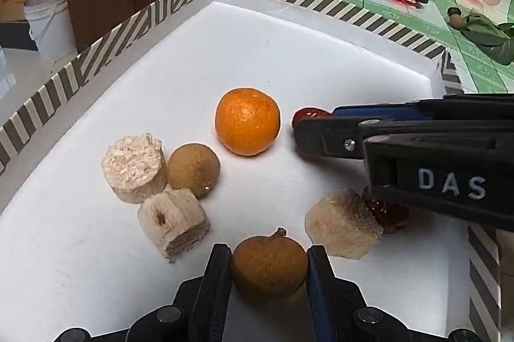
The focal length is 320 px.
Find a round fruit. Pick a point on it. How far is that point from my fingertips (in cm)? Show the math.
Where the fingertips would meet: pixel (266, 263), depth ≈ 13.1 cm
Round fruit: pixel (269, 267), depth ≈ 10.7 cm
Ahead = object depth - fingertip depth = 10.7 - 13.1 = -2.4 cm
Right of the fingertips ≈ 0.1 cm
Down from the fingertips ≈ -0.5 cm
Distance = sqrt(ahead^2 + right^2 + down^2) = sqrt((-2.4)^2 + 0.1^2 + (-0.5)^2) = 2.5 cm
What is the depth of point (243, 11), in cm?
26.7
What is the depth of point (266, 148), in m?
0.161
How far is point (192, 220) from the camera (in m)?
0.115
